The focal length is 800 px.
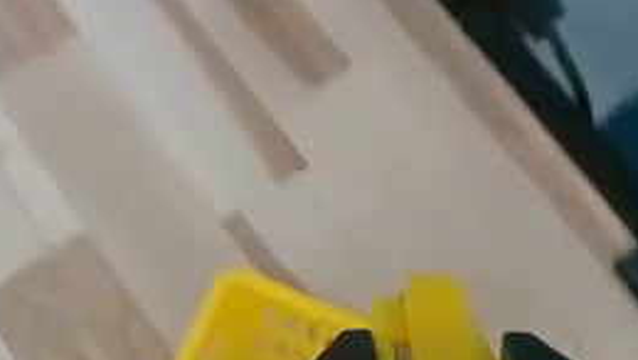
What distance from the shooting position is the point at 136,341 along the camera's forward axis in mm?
299

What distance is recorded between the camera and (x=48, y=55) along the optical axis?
0.337m

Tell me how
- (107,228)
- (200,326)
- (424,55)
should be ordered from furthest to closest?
(424,55)
(107,228)
(200,326)

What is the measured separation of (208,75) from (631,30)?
46.75 inches

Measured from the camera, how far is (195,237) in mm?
316

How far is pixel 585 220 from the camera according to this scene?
340mm

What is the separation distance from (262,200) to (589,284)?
0.466ft

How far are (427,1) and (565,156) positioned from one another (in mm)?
95

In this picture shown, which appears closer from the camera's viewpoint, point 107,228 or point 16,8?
point 107,228

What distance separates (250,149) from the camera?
0.333m

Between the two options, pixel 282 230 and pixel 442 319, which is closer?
pixel 442 319

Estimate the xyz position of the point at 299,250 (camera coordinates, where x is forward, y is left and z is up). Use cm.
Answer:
(32.0, 0.7, -2.8)

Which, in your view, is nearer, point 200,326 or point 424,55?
point 200,326

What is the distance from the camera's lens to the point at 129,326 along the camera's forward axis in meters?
0.301

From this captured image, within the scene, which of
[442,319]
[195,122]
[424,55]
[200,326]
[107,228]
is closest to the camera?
[442,319]

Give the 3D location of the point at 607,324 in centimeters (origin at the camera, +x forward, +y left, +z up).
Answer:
(32.4, -12.1, -6.0)

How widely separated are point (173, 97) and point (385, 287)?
0.384 ft

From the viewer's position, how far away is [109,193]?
1.045ft

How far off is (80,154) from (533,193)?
188 mm

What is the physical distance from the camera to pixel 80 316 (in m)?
0.300

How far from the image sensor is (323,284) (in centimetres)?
31.5

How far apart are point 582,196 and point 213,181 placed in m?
0.159

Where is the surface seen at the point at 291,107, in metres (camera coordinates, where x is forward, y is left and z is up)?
(0.342, 0.011, 0.030)
